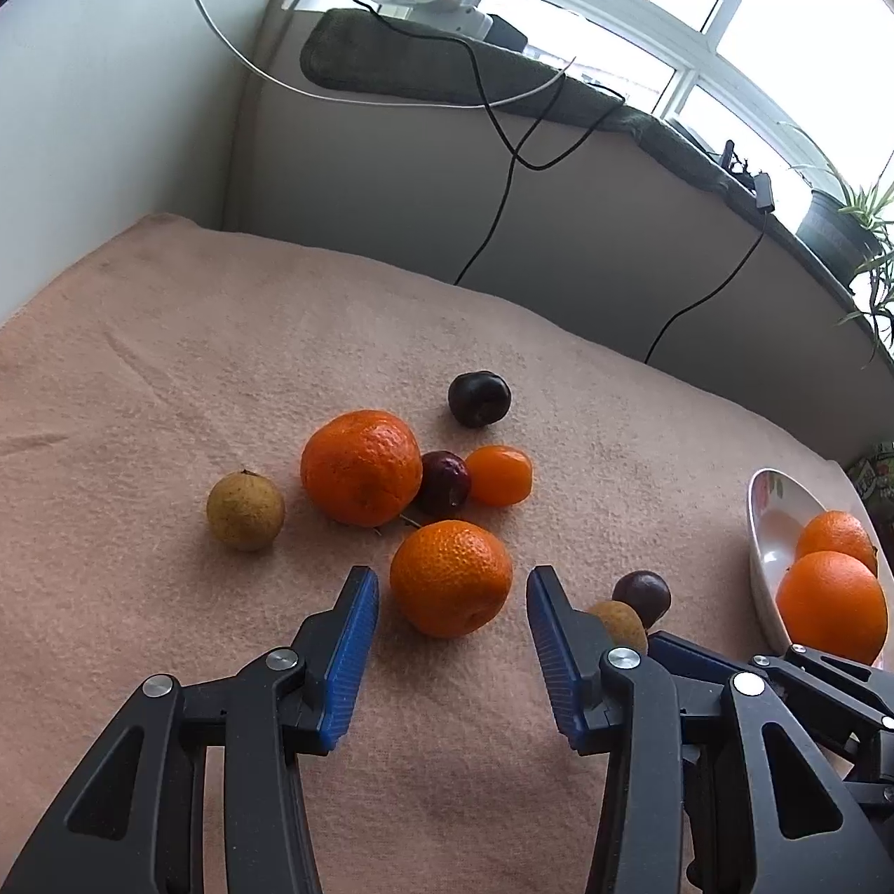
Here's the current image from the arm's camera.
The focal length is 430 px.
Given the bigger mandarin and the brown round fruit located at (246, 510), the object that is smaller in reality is the brown round fruit.
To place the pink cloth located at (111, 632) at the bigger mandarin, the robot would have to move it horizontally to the right in the image.
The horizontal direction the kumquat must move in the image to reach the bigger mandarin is left.
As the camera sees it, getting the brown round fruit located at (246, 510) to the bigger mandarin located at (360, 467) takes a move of 0.031 meters right, 0.012 meters up and 0.017 meters forward.
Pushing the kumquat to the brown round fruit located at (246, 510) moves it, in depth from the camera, closer
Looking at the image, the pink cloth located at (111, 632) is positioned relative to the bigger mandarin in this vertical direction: down.
